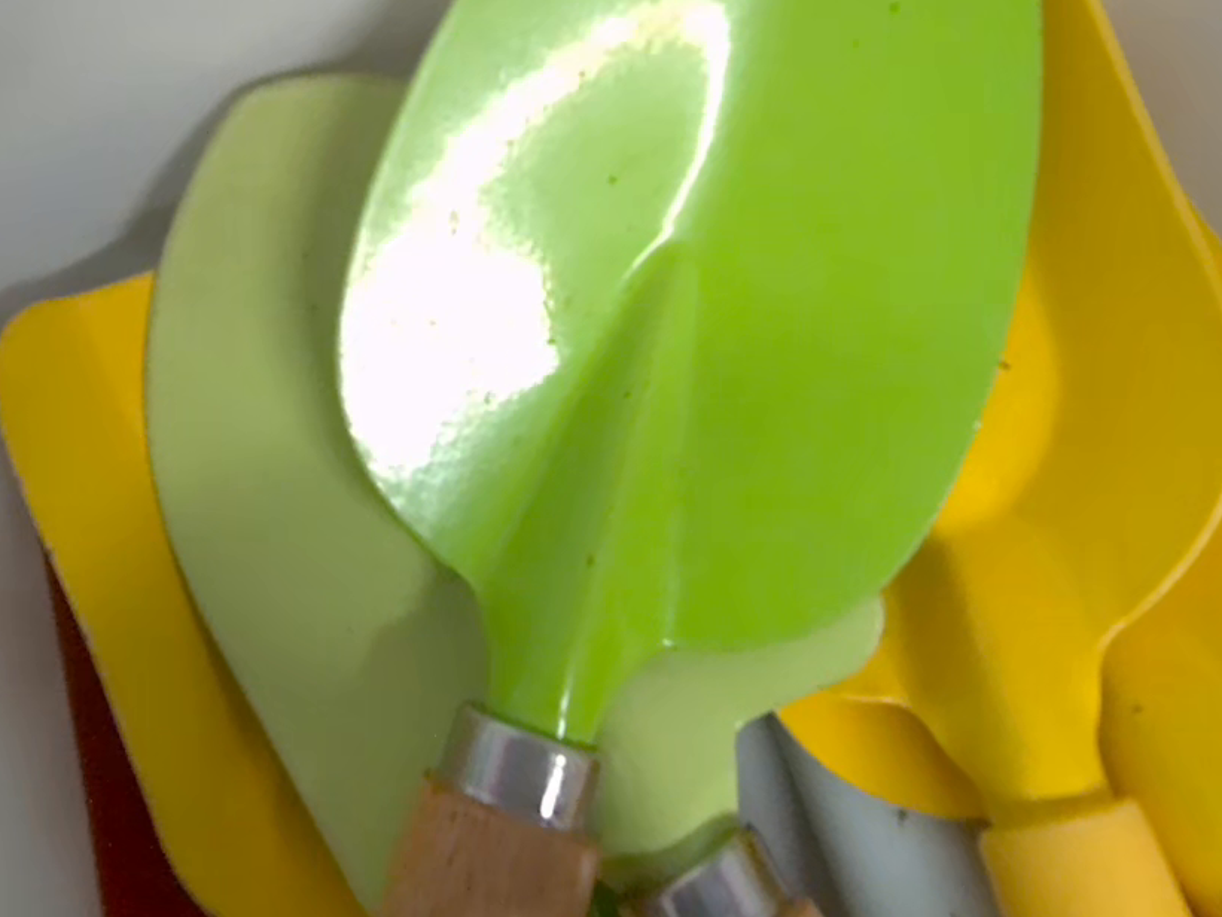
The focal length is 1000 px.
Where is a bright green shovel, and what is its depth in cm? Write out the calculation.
Location: (692, 225)
Edge pixels: (344, 404), (894, 569)
Apparent size = √((894 − 344)² + (569 − 404)²) = 574 px
Actual size ≈ 6.5 cm
Depth = focal length × actual size / apparent size = 1000 × 6.5 / 574 = 11.3 cm
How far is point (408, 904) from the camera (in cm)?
10.2
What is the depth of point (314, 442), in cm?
11.8
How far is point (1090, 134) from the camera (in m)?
0.111
